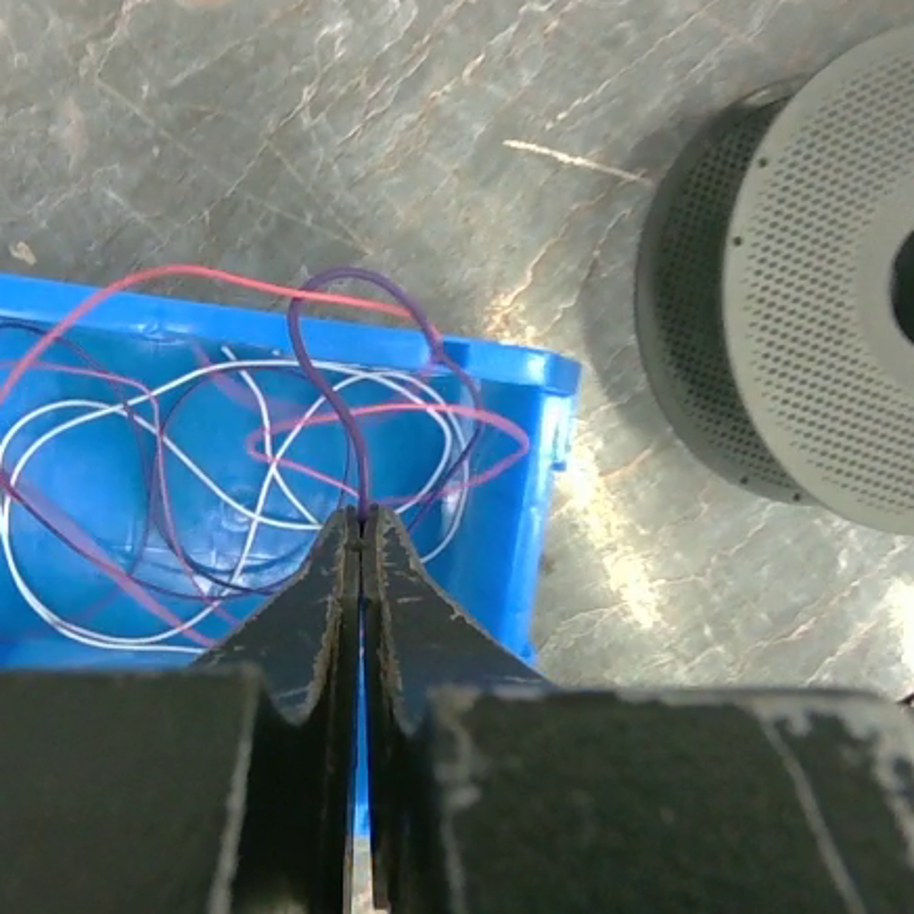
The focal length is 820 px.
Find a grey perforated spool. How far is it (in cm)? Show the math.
Pixel: (877, 252)
Endpoints: (876, 40), (876, 526)
Apparent size = 526 - 40 = 486 px
Actual size ≈ 18.4 cm
Depth = focal length · actual size / apparent size = 820 · 18.4 / 486 = 31.0 cm
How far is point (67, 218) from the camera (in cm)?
31.7
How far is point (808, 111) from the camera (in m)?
0.297
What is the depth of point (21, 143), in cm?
31.2
